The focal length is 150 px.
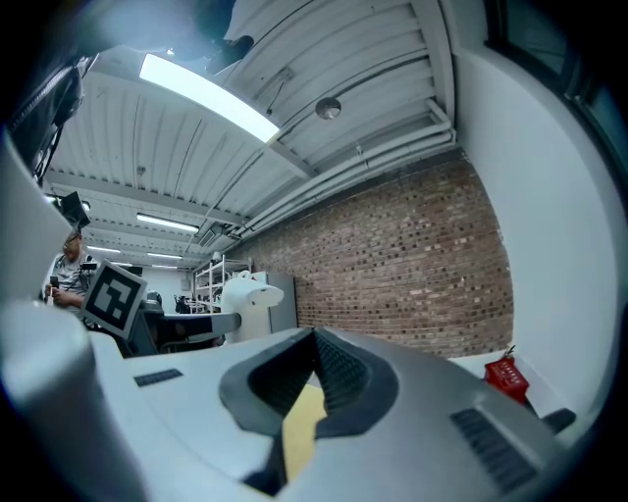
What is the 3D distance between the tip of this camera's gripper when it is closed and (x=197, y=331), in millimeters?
148

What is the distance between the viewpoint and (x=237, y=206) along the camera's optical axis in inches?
99.50

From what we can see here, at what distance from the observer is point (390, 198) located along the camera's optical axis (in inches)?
60.59

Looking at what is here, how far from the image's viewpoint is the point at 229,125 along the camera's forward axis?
975 millimetres

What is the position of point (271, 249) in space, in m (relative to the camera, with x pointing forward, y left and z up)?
(2.626, 0.820, 0.052)

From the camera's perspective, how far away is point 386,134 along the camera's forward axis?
1394 mm

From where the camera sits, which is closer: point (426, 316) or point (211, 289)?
point (426, 316)

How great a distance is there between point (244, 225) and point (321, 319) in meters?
2.034

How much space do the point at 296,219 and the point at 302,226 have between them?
0.661ft

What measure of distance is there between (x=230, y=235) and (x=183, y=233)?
1.630 m

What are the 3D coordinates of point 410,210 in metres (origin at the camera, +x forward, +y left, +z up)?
(1.398, -0.994, 0.447)

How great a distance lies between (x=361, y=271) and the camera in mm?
1643

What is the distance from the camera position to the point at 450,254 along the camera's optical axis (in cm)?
113.1

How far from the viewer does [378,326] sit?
4.743 feet

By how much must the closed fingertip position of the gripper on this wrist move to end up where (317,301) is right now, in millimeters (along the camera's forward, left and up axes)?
(1821, -16, -601)

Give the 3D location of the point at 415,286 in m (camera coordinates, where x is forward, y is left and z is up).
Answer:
(1.295, -0.972, -0.339)

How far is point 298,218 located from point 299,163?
85.2cm

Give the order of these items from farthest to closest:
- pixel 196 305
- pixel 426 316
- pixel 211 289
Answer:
pixel 196 305, pixel 211 289, pixel 426 316

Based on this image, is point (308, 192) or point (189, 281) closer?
point (308, 192)

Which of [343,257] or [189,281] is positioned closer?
[343,257]

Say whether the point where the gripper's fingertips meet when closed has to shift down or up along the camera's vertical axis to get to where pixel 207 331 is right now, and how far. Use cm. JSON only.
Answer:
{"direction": "down", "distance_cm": 4.7}

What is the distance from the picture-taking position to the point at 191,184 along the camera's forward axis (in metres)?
1.705

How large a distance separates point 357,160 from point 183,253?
17.037 ft

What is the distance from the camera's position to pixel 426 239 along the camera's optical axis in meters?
1.284

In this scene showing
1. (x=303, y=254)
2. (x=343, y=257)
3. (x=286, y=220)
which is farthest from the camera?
(x=286, y=220)

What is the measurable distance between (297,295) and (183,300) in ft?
16.580

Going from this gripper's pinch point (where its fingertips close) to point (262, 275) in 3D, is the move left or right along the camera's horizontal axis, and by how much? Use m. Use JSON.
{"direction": "left", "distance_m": 0.659}
